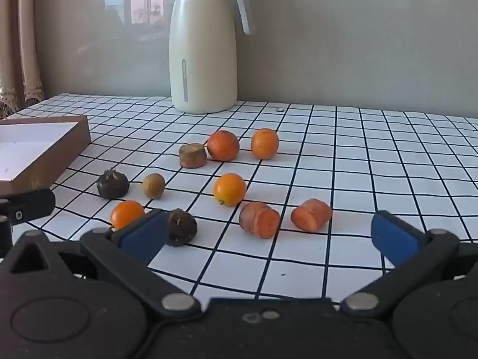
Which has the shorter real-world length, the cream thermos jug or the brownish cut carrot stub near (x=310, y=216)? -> the brownish cut carrot stub
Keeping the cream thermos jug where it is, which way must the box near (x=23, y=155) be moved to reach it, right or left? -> right
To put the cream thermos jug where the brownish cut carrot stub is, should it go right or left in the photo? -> right
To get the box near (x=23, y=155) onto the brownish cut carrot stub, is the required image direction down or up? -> down
